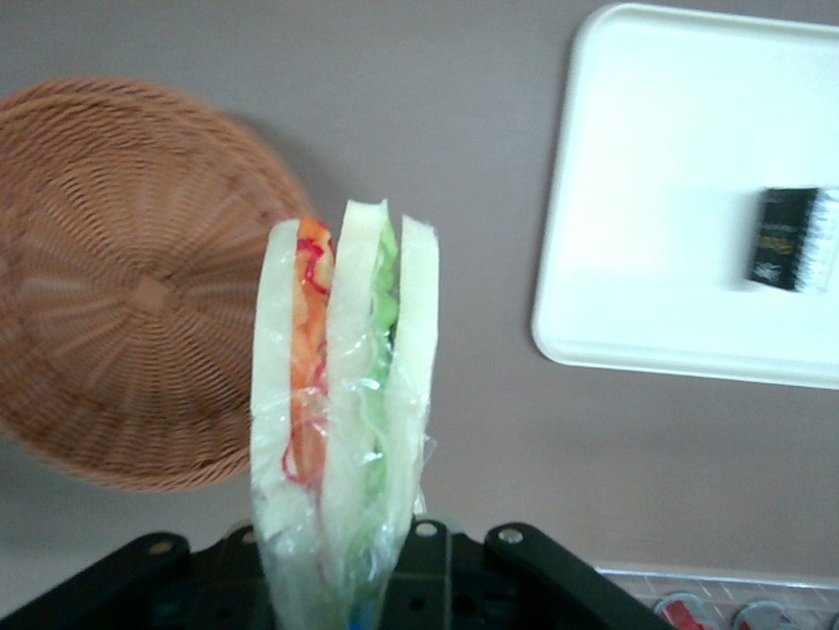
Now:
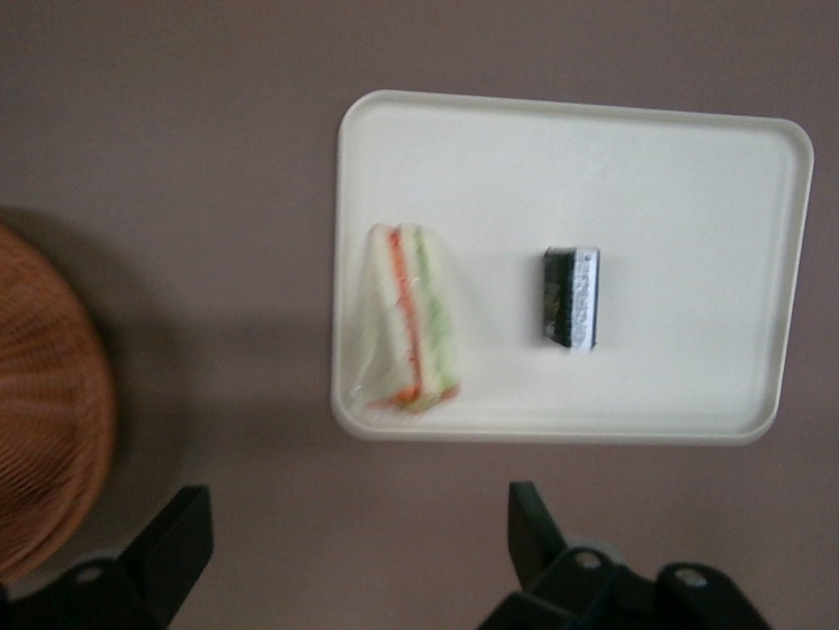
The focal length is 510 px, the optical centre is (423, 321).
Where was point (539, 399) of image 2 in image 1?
[727, 340]
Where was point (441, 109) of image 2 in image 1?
[686, 26]
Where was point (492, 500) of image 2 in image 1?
[662, 434]
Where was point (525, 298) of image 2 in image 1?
[733, 237]
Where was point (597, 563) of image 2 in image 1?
on the gripper
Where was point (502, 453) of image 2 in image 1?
[681, 390]
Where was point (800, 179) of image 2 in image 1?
out of view
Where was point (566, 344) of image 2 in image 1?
[787, 287]
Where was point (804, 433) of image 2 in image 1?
out of view
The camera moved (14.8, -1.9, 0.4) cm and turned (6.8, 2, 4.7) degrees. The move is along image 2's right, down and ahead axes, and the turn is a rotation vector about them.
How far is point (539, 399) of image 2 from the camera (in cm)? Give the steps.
In image 1: (727, 340)
Lens distortion: small
Corrected for the turn = (727, 340) rotated by (-6.8, -2, -4.7) degrees = (709, 376)
Disparity in x = 709 − 539 = 170 px
Pixels from centre = 709 − 423 = 286 px
Depth = (focal length × move right − pixels from centre × move ahead) ÷ disparity = (510 × 14.8 − 286 × 0.4) ÷ 170 = (7548 − 114.4) ÷ 170 = 7433.6 ÷ 170 = 43.7 cm
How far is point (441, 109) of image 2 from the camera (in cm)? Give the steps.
In image 1: (686, 26)
Lens distortion: small
Corrected for the turn = (686, 26) rotated by (-6.8, -2, -4.7) degrees = (628, 88)
Disparity in x = 628 − 441 = 187 px
Pixels from centre = 628 − 423 = 205 px
Depth = (focal length × move right − pixels from centre × move ahead) ÷ disparity = (510 × 14.8 − 205 × 0.4) ÷ 187 = (7548 − 82) ÷ 187 = 7466 ÷ 187 = 39.9 cm
